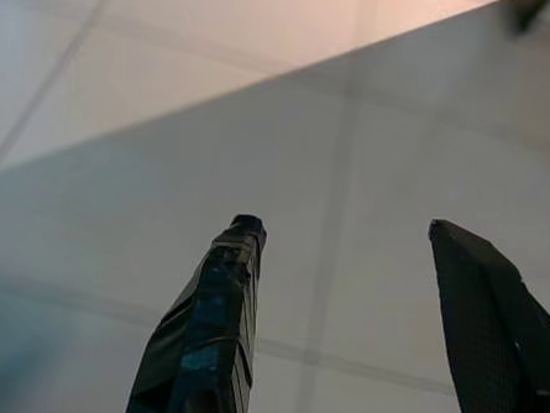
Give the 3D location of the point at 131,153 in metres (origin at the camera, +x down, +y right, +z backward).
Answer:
(-0.090, -0.242, -0.851)

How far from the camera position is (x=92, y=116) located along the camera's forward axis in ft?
2.874

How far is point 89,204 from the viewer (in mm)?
813

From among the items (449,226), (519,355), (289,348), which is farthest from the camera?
(289,348)

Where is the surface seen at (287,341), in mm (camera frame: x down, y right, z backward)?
(194, 19, -732)

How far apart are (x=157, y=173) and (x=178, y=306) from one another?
78.3 centimetres

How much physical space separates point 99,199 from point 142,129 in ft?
0.481

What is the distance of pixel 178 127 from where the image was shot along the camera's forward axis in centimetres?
88.4

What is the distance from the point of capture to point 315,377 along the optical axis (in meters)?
0.711

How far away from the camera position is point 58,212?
807 mm

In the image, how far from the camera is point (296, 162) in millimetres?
872

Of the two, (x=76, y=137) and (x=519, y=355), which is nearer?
(x=519, y=355)

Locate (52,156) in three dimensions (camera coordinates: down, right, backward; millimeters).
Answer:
(-84, -368, -836)

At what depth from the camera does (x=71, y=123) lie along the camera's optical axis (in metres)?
0.866

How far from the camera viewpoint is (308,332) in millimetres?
742

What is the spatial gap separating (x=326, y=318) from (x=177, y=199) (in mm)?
305

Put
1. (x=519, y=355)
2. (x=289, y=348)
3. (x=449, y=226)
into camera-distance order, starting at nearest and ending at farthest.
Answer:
(x=519, y=355) < (x=449, y=226) < (x=289, y=348)

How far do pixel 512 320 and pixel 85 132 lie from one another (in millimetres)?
878

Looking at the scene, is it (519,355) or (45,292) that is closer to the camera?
(519,355)

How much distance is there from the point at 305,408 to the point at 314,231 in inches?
10.43

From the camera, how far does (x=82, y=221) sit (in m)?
0.805

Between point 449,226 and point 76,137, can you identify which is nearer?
point 449,226

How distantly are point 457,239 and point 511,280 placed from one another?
0.013m
